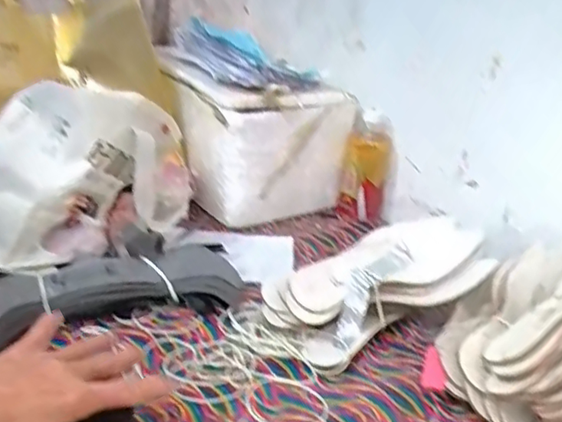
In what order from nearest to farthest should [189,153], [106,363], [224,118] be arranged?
[106,363] < [224,118] < [189,153]

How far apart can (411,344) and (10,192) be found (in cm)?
53.9

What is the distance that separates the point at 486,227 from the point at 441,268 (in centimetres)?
15.5

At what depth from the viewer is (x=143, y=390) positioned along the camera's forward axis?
1.430 feet

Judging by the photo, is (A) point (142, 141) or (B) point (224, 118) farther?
(B) point (224, 118)

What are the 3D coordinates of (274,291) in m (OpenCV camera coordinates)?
(-0.008, 0.100, 0.720)

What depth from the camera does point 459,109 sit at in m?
0.919

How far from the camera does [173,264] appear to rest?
72.1cm

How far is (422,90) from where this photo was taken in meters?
0.984

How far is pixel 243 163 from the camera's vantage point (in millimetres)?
925

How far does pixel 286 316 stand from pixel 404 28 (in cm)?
59.3

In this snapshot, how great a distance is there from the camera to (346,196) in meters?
1.005

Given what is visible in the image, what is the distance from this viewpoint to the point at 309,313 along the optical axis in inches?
25.98

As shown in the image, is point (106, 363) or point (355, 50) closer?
point (106, 363)

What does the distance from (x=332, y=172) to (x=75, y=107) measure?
1.515 ft

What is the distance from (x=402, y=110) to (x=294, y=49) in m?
0.286

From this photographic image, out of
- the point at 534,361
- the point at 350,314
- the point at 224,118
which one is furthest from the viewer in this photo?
the point at 224,118

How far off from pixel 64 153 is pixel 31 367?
1.261ft

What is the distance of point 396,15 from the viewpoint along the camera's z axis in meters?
1.040

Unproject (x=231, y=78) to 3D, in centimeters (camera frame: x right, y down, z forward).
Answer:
(-7.8, -20.6, 90.3)

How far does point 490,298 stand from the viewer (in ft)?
2.289

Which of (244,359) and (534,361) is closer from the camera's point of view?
(534,361)

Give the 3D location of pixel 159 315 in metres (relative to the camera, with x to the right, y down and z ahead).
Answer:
(-0.147, 0.127, 0.702)
